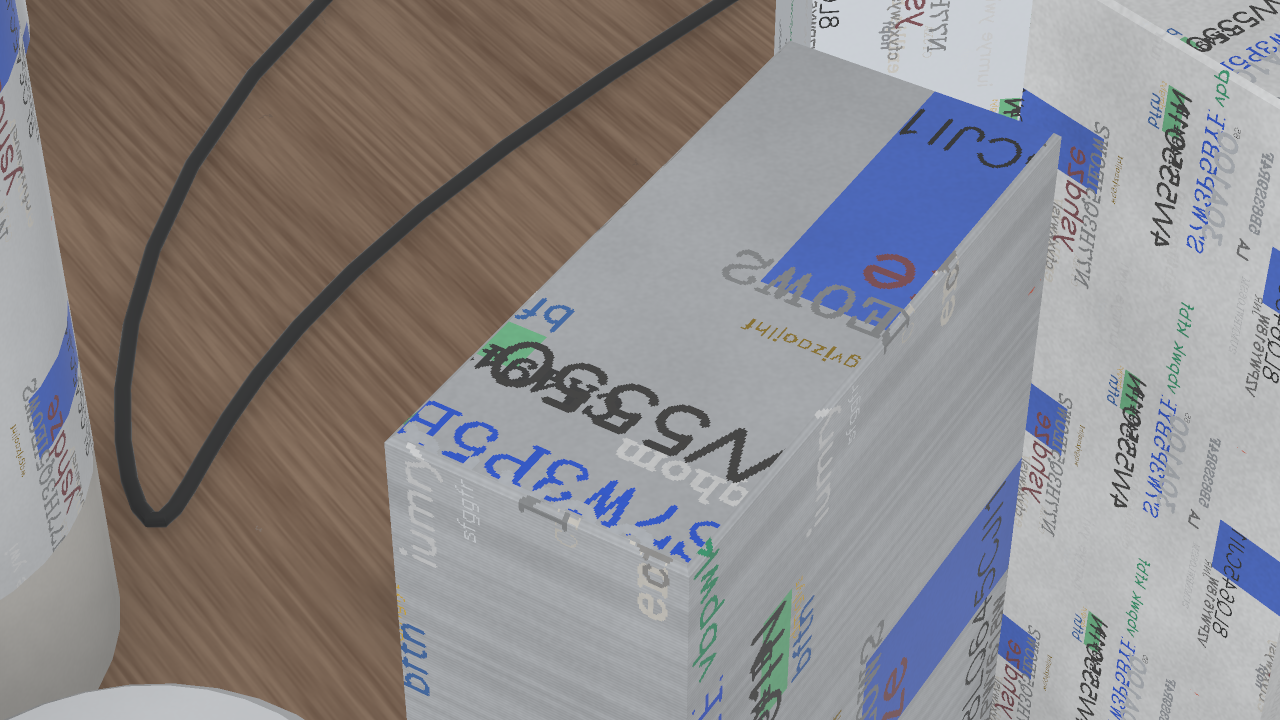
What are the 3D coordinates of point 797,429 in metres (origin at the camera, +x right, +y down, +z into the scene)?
(0.018, 0.008, 0.314)

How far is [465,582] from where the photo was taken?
320mm

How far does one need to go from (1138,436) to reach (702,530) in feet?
0.453

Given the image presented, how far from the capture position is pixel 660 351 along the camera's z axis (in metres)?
0.324

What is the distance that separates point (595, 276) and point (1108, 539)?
13.6cm

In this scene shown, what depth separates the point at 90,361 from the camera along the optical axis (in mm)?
577

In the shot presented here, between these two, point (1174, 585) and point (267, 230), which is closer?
point (1174, 585)

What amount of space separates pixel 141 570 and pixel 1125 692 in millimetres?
190

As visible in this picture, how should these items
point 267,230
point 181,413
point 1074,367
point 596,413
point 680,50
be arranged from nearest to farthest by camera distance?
point 596,413, point 1074,367, point 181,413, point 267,230, point 680,50

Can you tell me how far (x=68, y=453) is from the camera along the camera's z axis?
0.478 m

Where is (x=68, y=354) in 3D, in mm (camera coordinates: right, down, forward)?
(-96, -1, 474)

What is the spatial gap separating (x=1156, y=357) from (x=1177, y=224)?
25mm

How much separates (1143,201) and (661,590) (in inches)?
5.01

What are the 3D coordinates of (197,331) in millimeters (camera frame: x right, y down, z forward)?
(-92, -6, 584)

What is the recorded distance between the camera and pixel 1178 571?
428mm

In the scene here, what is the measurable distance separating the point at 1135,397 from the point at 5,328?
17.6 centimetres

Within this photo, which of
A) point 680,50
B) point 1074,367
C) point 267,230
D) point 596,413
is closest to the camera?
point 596,413

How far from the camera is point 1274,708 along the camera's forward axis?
0.430m

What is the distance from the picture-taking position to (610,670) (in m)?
0.315

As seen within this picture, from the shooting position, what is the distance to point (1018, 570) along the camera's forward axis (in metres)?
0.462

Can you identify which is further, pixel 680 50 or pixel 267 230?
pixel 680 50

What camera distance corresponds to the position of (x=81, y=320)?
0.587 metres
